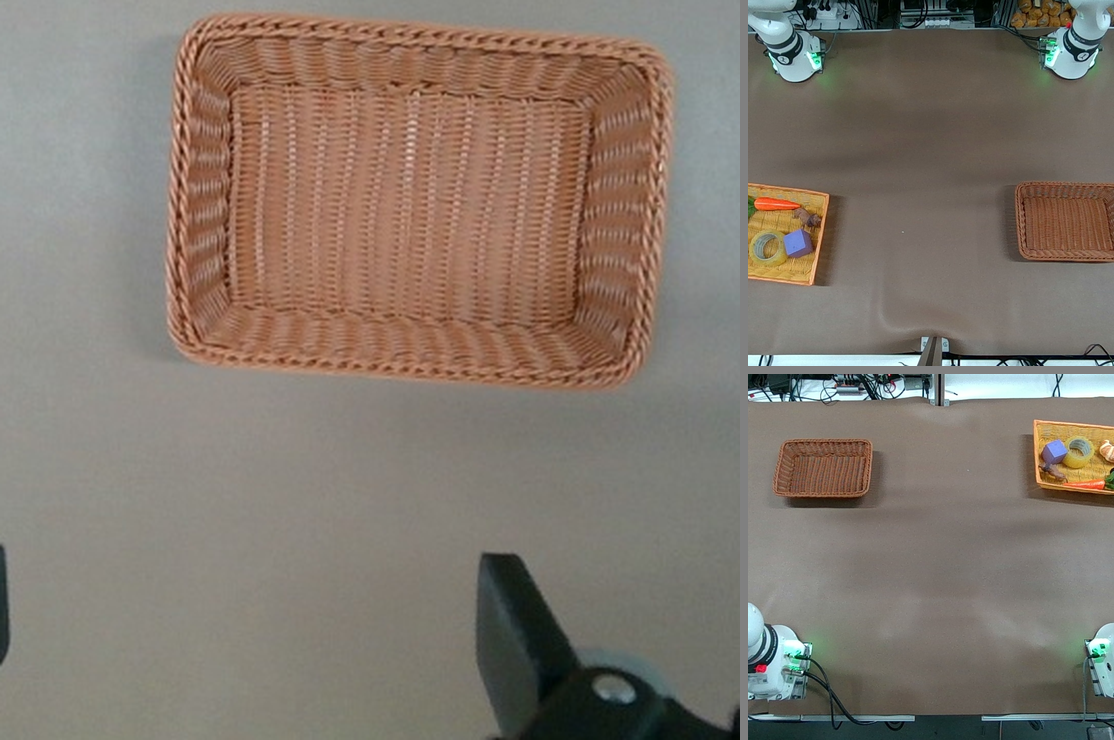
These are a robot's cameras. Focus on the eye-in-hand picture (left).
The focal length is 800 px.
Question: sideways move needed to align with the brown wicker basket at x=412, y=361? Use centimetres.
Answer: 9.6 centimetres to the right, more or less.

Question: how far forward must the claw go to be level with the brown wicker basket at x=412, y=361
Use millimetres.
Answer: Around 420 millimetres to go.

